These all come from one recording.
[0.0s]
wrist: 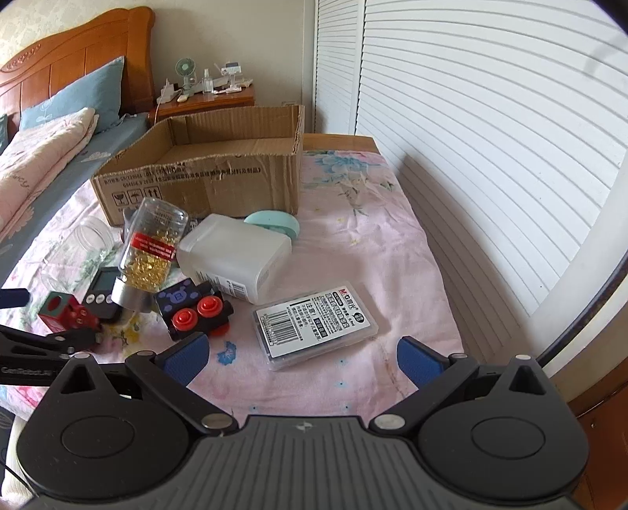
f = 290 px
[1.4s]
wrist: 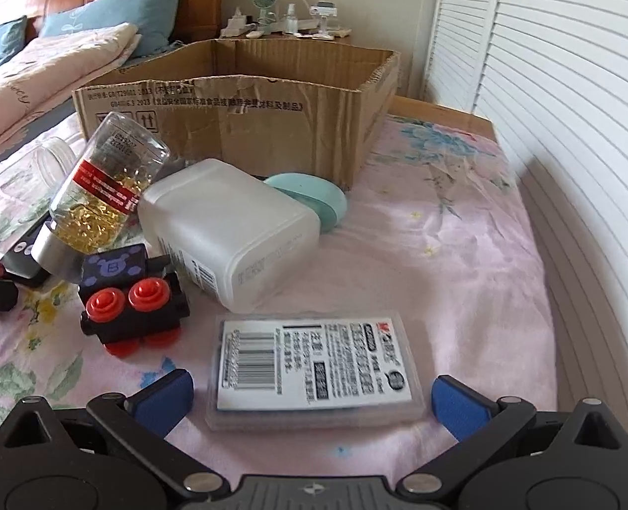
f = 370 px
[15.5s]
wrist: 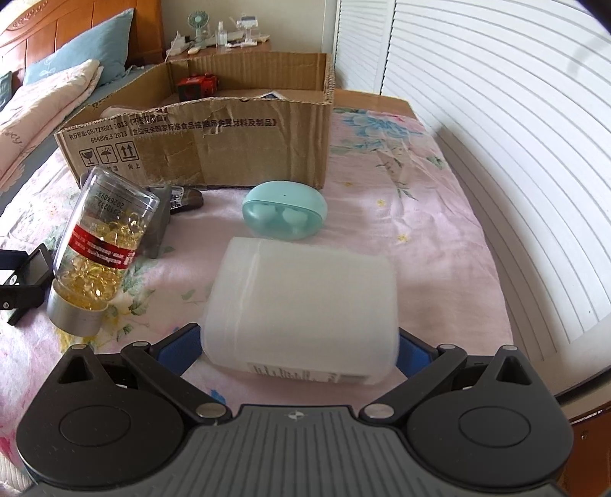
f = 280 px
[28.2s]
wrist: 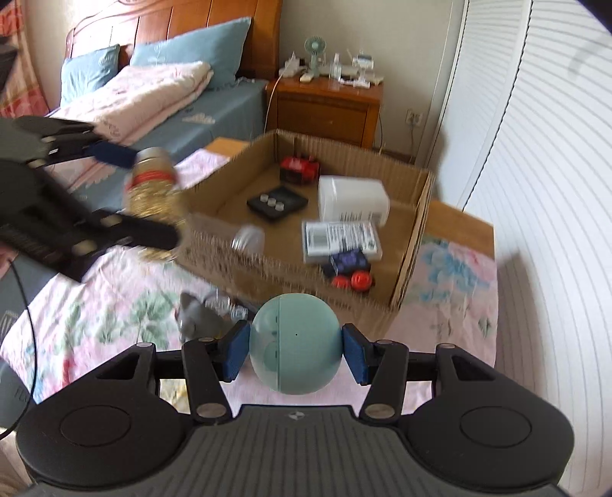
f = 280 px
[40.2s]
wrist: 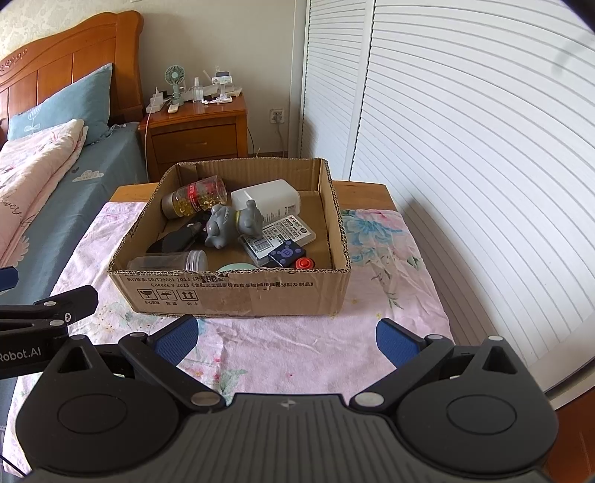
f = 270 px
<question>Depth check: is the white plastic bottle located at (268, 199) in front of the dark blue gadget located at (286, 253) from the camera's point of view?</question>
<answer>no</answer>
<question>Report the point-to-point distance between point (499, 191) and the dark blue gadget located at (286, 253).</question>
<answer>33.4 centimetres or so.</answer>
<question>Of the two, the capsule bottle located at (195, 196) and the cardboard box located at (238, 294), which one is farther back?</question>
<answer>I think the capsule bottle.</answer>
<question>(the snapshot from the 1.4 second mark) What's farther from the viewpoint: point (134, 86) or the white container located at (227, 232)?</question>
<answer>Point (134, 86) is more distant.</answer>
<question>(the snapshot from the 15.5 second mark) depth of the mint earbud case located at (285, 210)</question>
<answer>I'd say 18.6 centimetres.</answer>
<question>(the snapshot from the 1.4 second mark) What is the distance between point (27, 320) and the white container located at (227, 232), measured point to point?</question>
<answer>Just about 13.3 centimetres.</answer>
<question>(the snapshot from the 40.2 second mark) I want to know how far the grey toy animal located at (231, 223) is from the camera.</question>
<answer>Approximately 32.6 centimetres.</answer>
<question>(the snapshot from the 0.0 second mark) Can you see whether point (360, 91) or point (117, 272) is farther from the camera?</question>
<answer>Point (360, 91), it's more distant.</answer>
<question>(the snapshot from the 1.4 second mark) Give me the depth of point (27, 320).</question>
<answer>16.5 centimetres or so.</answer>
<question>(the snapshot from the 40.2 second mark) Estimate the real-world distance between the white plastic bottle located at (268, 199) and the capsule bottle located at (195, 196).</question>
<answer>Somewhere around 10.1 centimetres.</answer>
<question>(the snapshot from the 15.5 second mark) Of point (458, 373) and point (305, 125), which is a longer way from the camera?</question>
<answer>Point (305, 125) sits farther back.</answer>
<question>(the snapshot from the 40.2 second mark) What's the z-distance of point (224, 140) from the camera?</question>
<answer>It's about 111.2 centimetres away.</answer>
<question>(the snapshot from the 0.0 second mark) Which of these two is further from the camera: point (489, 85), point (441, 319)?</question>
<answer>Point (489, 85) is the farther one.</answer>
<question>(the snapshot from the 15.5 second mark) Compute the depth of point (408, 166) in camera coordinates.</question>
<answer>25.0 centimetres, roughly.</answer>
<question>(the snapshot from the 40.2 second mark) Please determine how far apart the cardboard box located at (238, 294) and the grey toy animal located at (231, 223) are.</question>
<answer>approx 9.7 centimetres</answer>
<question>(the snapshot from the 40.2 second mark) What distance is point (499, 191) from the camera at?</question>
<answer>Roughly 32.1 centimetres.</answer>
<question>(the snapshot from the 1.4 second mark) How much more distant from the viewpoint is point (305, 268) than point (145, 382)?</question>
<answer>Around 5.6 centimetres deeper.</answer>
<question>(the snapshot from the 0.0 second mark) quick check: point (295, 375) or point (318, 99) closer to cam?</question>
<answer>That's point (295, 375).</answer>
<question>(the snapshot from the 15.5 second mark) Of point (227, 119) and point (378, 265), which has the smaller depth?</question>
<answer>Point (378, 265) is the nearer one.</answer>
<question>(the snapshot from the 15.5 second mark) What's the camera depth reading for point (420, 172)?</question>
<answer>Roughly 24.3 centimetres from the viewpoint.</answer>
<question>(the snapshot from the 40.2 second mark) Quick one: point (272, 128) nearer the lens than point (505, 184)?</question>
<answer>no</answer>
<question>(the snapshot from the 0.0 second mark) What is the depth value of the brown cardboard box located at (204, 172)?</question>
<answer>Close to 27.8 centimetres.</answer>
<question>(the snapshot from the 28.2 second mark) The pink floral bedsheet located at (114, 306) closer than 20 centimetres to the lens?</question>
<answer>no</answer>
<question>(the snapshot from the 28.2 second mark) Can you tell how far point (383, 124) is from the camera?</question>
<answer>Roughly 136.3 centimetres.</answer>
